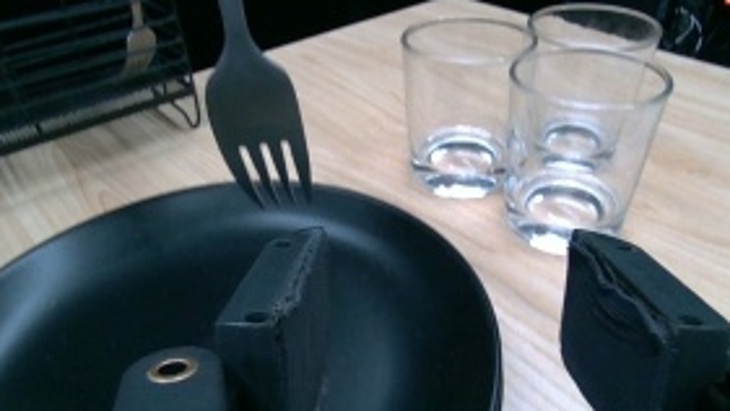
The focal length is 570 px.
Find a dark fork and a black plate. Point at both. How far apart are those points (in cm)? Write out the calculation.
Dark fork: pixel (255, 110), depth ~ 15.0 cm
Black plate: pixel (48, 334), depth ~ 22.6 cm
Gap across the image ~ 12.6 cm
Depth gap = 22.6 - 15.0 = 7.6 cm
Distance = sqrt(gap across the image**2 + depth gap**2) = sqrt(12.6**2 + 7.6**2) = 14.7 cm
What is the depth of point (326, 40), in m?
0.546
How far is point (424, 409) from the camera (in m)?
0.193
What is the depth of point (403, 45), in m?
0.297
